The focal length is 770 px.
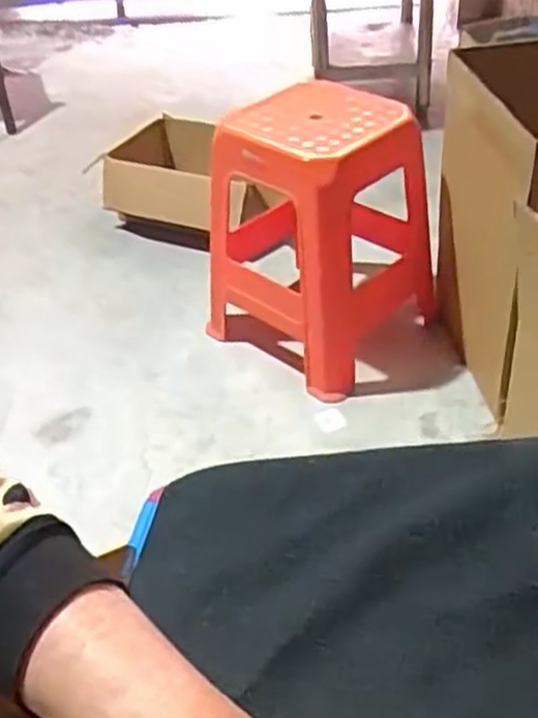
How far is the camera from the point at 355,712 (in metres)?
0.340

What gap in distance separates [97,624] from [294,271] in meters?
1.517

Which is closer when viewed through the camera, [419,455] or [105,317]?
[419,455]

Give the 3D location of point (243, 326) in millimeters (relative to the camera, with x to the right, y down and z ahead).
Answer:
(-52, -70, 1636)

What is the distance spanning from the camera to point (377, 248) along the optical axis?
1.675m

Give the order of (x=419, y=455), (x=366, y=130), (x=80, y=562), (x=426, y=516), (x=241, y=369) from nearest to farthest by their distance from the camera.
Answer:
(x=80, y=562) → (x=426, y=516) → (x=419, y=455) → (x=366, y=130) → (x=241, y=369)

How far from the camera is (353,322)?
149.6 cm

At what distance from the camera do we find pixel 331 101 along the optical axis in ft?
4.419

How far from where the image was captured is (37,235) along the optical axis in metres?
1.914

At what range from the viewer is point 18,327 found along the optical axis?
5.531 feet

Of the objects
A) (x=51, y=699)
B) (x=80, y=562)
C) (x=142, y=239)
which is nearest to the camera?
(x=51, y=699)

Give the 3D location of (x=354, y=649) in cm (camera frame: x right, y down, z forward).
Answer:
(4.0, 13.5, 36.0)

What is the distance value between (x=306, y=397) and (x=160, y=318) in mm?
413

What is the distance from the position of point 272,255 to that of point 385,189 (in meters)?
0.487

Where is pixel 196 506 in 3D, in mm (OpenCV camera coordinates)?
(-41, 83, 441)

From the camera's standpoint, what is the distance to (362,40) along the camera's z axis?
2371 mm

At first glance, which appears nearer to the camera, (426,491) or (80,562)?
(80,562)

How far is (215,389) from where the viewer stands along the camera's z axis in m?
1.539

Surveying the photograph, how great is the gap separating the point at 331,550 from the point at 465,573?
68 millimetres

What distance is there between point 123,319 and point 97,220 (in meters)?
0.399

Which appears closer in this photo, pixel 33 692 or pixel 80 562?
pixel 33 692

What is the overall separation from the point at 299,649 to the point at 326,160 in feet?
3.280

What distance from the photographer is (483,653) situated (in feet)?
1.155
